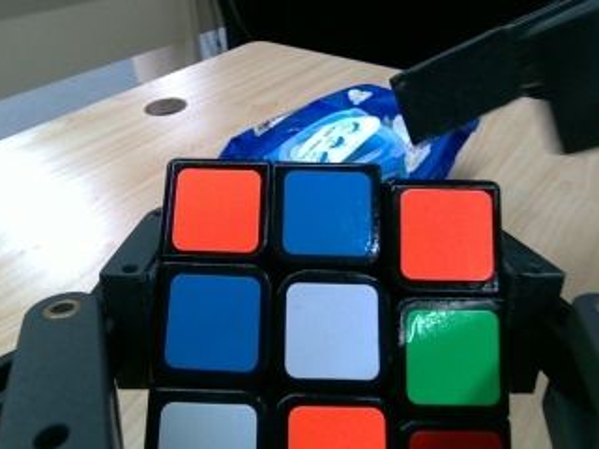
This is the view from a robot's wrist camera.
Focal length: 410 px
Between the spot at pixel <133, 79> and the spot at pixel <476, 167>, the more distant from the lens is the spot at pixel <133, 79>.
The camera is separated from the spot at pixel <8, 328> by 227 mm.
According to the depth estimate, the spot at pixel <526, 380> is 81 mm from the camera.
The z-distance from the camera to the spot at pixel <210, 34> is 1863 mm.
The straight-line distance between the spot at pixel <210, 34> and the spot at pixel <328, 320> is 2048 mm.
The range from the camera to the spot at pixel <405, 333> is 74 mm.
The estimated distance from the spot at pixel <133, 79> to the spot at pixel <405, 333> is 2279 mm.
